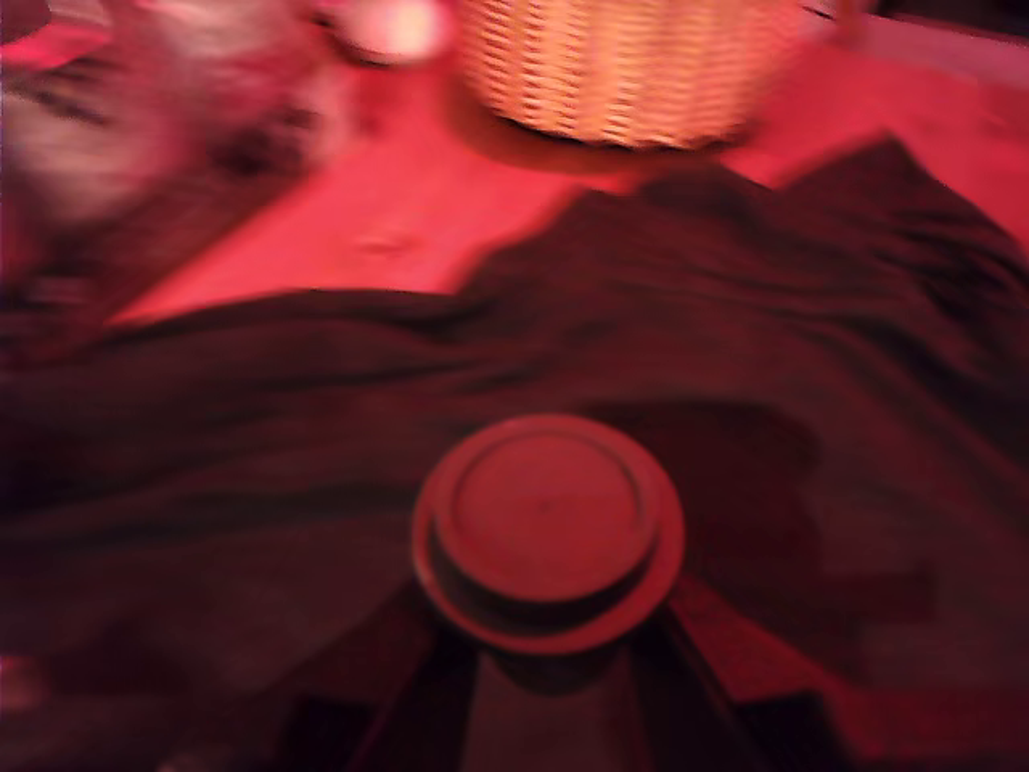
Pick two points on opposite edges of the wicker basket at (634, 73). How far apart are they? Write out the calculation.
Real size ≈ 20.0 cm
Edges: (467, 73), (775, 73)
Apparent size = 775 − 467 = 308 px
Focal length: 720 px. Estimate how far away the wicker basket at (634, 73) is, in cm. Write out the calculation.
Distance from the camera = focal length × real size ÷ apparent size = 720 × 20.0 ÷ 308 = 46.8 cm
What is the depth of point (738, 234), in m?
0.341
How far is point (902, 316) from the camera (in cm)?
30.8
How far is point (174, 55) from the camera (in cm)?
34.8
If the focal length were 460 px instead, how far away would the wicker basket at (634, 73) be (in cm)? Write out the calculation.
Distance from the camera = focal length × real size ÷ apparent size = 460 × 20.0 ÷ 308 = 29.9 cm
